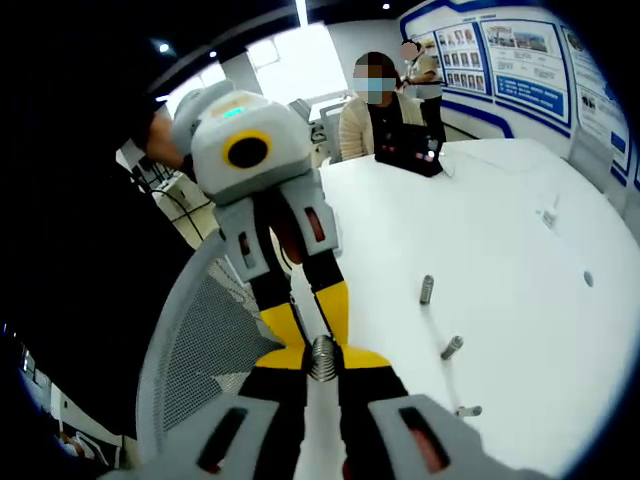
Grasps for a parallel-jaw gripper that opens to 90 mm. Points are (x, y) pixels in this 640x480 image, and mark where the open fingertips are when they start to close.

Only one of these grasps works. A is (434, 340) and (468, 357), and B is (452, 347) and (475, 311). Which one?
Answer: A

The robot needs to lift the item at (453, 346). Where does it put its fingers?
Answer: [[437, 359], [465, 340]]

